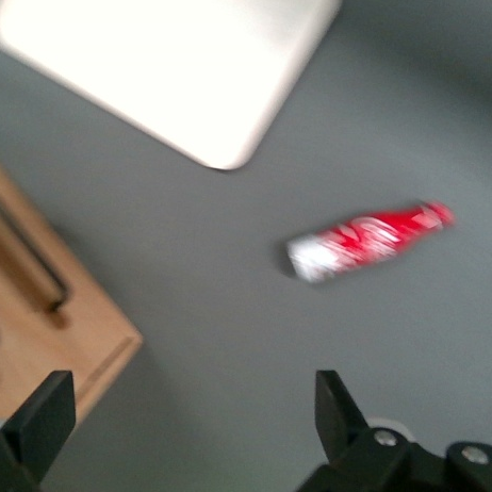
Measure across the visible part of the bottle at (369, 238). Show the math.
Real size ≈ 20.9 cm
Edge pixels: (292, 265), (452, 211)
Size in the image = √((452 − 292)² + (265 − 211)²) = 169 px
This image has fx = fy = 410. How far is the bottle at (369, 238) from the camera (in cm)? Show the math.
Distance = focal length × real size / size in the image = 410 × 20.9 / 169 = 50.7 cm
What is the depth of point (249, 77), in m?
0.516
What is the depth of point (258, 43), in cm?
50.8
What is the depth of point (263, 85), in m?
0.515
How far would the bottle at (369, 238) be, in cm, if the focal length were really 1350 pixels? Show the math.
Distance = focal length × real size / size in the image = 1350 × 20.9 / 169 = 167.0 cm
